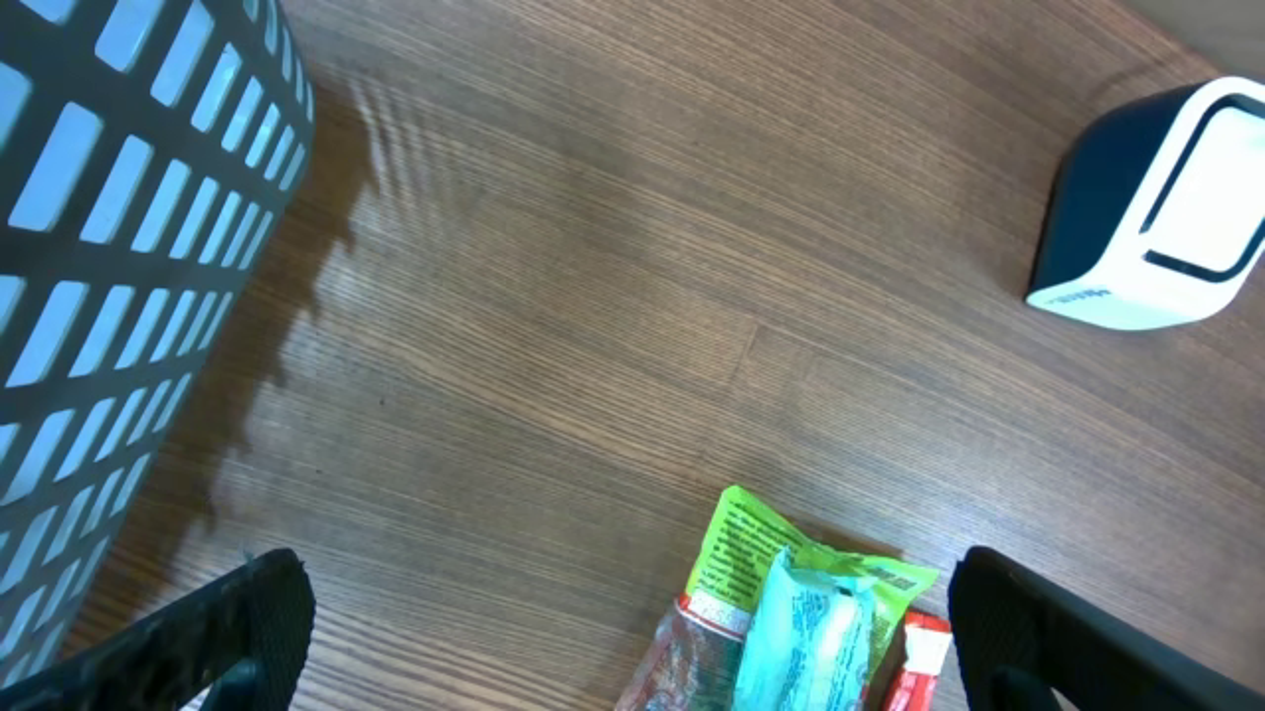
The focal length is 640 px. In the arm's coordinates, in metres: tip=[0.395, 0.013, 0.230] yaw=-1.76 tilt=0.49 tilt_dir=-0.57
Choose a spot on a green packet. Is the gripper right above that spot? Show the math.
Green packet: at (748, 532)
Where the gripper would land: (541, 418)
Error right in the image: about 0.106 m
Error up in the image: about -0.058 m
Image right, in the arm's axes = (cos(yaw), sin(yaw)) = (cos(-1.76), sin(-1.76)) = (-0.188, -0.982)
Image up, in the arm's axes = (-sin(yaw), cos(yaw)) = (0.982, -0.188)
Move = error right * image right + error up * image up = 0.106 * (-0.188, -0.982) + (-0.058) * (0.982, -0.188) = (-0.077, -0.093) m
Goal = tip + move = (0.395, 0.013) + (-0.077, -0.093) = (0.318, -0.080) m
Distance to move = sqrt((-0.077)^2 + (-0.093)^2) = 0.121 m
Lined up (within 0.02 m)? 0.121 >= 0.02, so no
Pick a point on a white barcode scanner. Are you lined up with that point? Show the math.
White barcode scanner: at (1153, 237)
Where the gripper would land: (541, 418)
Error right in the image: about 0.302 m
Error up in the image: about 0.098 m
Image right, in the arm's axes = (cos(yaw), sin(yaw)) = (cos(-1.76), sin(-1.76)) = (-0.188, -0.982)
Image up, in the arm's axes = (-sin(yaw), cos(yaw)) = (0.982, -0.188)
Move = error right * image right + error up * image up = 0.302 * (-0.188, -0.982) + 0.098 * (0.982, -0.188) = (0.039, -0.315) m
Goal = tip + move = (0.395, 0.013) + (0.039, -0.315) = (0.434, -0.302) m
Distance to move = sqrt(0.039^2 + (-0.315)^2) = 0.317 m
Lined up (within 0.02 m)? 0.317 >= 0.02, so no
